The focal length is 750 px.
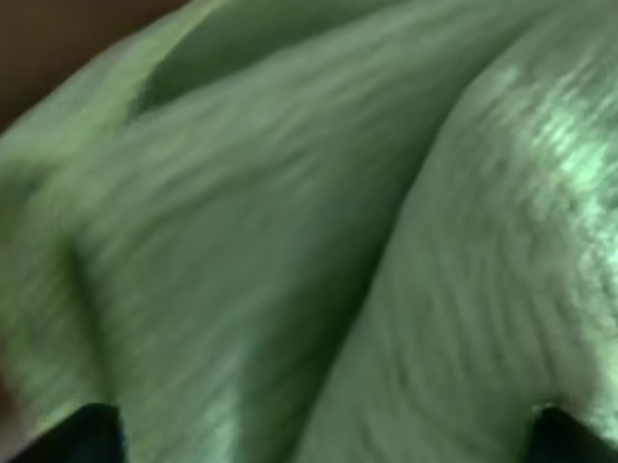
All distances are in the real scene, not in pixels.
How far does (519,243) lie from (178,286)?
0.04 m

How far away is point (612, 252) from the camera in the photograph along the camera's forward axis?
9.6 cm

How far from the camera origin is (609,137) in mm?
101

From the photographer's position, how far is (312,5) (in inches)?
4.60

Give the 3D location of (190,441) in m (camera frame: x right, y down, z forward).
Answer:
(-0.016, 0.027, 0.101)

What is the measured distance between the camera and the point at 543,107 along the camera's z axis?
0.325ft

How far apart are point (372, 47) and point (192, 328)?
4.6 centimetres

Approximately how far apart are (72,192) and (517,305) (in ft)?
0.18

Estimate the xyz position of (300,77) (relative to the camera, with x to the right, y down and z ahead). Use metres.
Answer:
(-0.001, -0.021, 0.100)

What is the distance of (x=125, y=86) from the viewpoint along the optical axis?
0.10 meters

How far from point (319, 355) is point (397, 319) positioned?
0.044ft

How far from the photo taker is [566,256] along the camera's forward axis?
0.09 m

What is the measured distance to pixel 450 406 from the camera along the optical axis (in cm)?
9.6

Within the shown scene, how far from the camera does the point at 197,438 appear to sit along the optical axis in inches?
3.97

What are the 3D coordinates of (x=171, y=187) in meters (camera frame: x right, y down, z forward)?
(-0.017, -0.005, 0.091)

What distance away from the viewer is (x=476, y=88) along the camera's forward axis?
10.2 centimetres

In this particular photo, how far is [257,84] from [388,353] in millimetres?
39

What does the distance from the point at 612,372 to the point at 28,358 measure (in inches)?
2.88

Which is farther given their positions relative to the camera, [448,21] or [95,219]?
[448,21]
